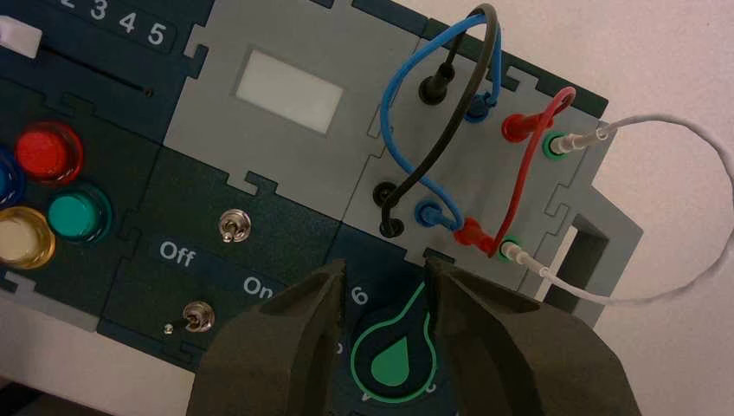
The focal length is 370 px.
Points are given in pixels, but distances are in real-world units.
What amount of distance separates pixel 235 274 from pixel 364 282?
0.219 feet

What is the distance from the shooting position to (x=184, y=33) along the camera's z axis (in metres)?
0.177

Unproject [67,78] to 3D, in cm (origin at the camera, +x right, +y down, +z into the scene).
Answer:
(-14.6, -6.3, 17.9)

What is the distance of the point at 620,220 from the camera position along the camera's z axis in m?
0.186

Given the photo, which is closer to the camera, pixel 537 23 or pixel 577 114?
pixel 577 114

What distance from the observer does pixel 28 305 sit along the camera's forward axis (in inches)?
7.60

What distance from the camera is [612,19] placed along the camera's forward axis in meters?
0.258

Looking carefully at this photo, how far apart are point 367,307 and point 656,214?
0.236 metres

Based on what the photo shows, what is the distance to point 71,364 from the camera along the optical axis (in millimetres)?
291

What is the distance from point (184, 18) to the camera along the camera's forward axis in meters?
0.176

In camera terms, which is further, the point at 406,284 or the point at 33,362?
the point at 33,362

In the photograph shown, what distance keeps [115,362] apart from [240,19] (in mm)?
280

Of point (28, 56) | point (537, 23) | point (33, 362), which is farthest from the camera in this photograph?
point (33, 362)

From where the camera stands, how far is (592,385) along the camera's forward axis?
0.069m

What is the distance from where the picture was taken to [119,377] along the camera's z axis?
29.2cm

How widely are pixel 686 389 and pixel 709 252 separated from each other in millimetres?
109

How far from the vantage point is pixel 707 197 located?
27.1cm

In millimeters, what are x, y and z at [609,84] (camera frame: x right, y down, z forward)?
(176, -87, 262)

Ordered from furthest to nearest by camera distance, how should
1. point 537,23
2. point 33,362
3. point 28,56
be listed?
1. point 33,362
2. point 537,23
3. point 28,56

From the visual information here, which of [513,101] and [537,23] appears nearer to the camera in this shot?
[513,101]

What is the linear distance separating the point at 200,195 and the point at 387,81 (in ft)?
0.358

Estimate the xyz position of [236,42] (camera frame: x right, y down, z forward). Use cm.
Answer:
(-6.2, -7.9, 17.8)

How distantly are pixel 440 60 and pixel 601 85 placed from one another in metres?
0.159
